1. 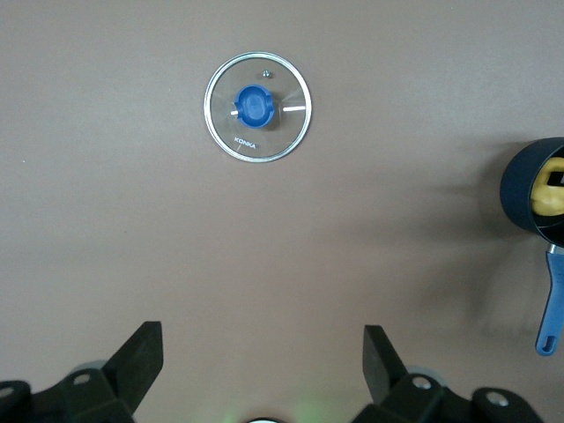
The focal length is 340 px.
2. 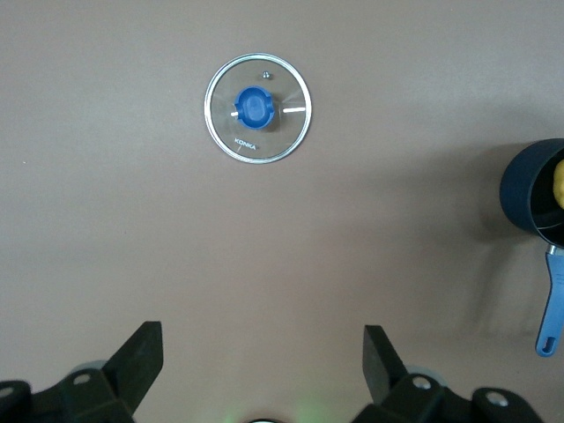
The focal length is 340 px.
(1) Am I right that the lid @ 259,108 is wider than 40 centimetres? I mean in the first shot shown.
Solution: No.
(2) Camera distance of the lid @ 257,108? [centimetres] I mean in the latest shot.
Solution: Roughly 50.6 centimetres.
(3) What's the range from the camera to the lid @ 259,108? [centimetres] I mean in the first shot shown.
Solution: The lid @ 259,108 sits about 50.5 centimetres away.
